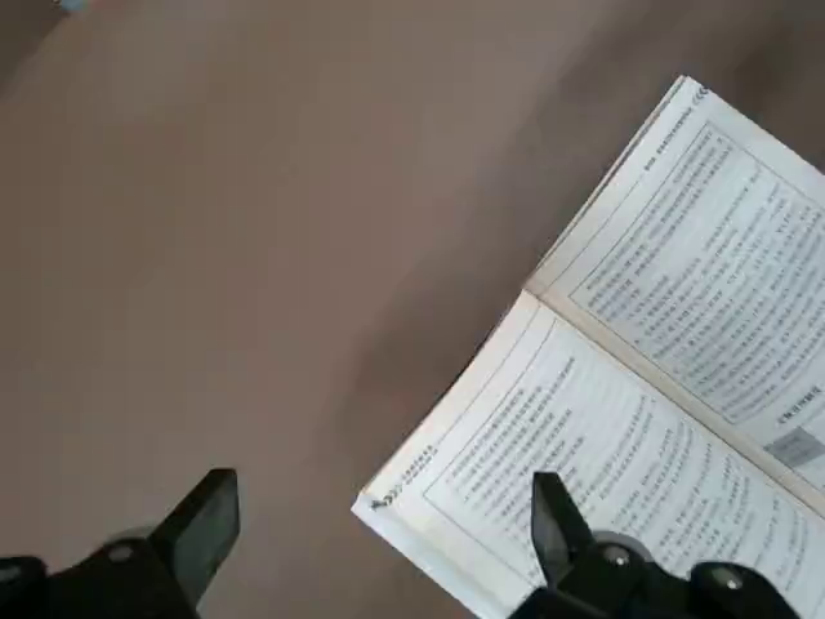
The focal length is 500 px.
Tell me whether the jaws would still fall short of the book once pushed 0.2m along their axis.
no
Q: in the end effector's frame, how should the end effector translate to align with the book? Answer in a sentence.
Jog 0.140m right and 0.004m up.
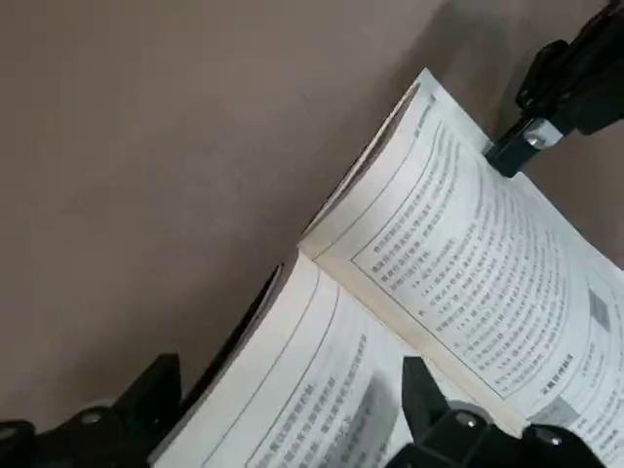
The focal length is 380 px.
Tell me whether the jaws would still fall short of the book once pushed 0.071m along their axis.
no
Q: in the end effector's frame, how should the end effector translate to align with the book? Answer in a sentence.
Jog 0.070m right and 0.037m up.
